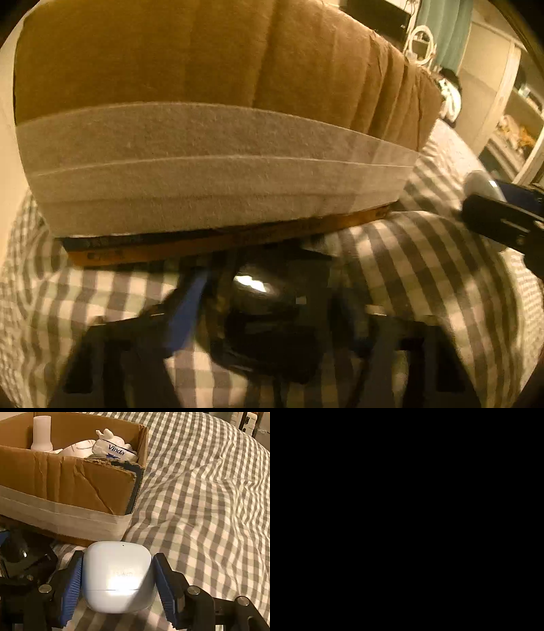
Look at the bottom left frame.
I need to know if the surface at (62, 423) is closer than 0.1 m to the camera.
no
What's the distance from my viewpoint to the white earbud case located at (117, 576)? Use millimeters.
98 mm or so.
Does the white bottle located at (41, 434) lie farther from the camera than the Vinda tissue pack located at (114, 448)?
yes
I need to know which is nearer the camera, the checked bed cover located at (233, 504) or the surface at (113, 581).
The surface at (113, 581) is nearer the lens.
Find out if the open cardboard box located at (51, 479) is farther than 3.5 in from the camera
yes
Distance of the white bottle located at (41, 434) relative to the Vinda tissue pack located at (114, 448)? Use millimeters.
approx 153 mm
